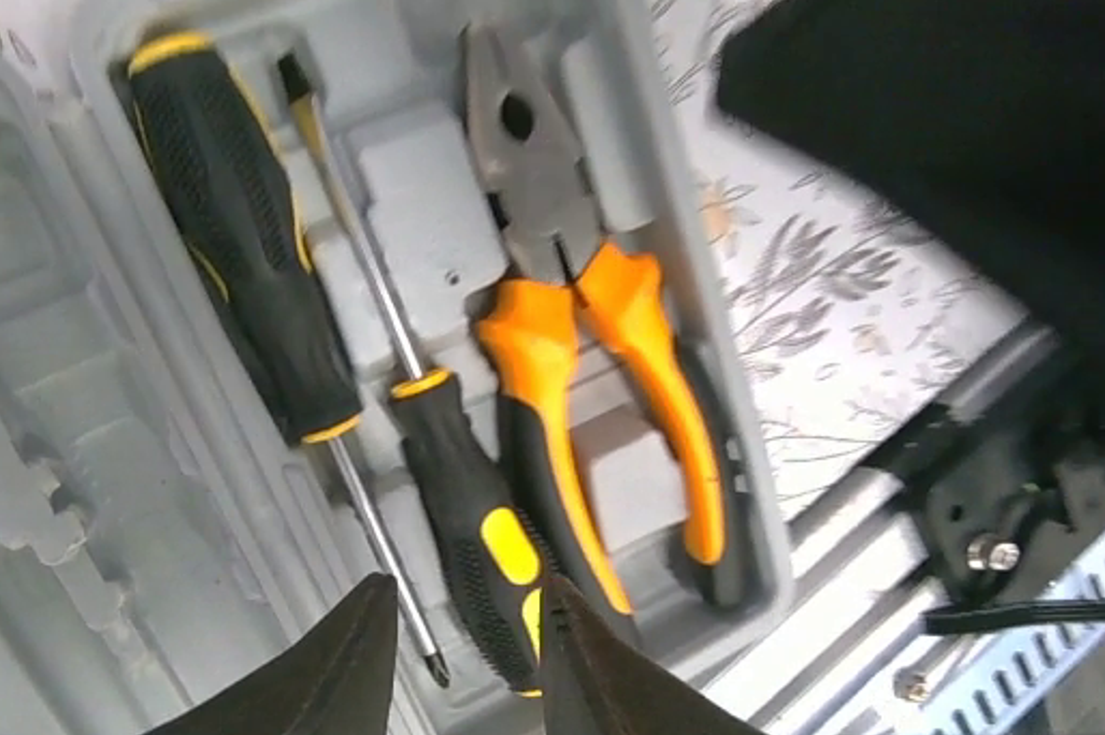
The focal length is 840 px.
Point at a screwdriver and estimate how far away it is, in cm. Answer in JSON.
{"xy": [209, 147], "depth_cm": 16.6}
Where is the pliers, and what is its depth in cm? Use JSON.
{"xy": [572, 269], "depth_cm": 19.9}
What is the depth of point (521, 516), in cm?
20.5
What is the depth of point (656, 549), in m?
0.247
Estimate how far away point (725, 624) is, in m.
0.239
